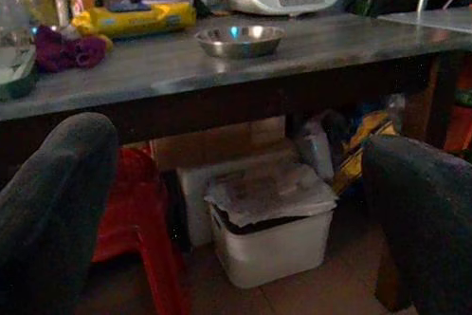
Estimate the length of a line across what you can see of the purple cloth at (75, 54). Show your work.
True size ≈ 10.8 cm
Endpoints: (36, 47), (100, 60)
Apparent size = √((100 - 36)² + (60 - 47)²) = 65 px
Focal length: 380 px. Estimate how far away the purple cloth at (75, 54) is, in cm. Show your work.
Depth = focal length × true size / apparent size = 380 × 10.8 / 65 = 63.1 cm
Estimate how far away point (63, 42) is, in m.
0.66
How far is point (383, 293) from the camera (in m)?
0.97
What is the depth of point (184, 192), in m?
1.12
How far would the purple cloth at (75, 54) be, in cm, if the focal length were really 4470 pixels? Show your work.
Depth = focal length × true size / apparent size = 4470 × 10.8 / 65 = 742.7 cm
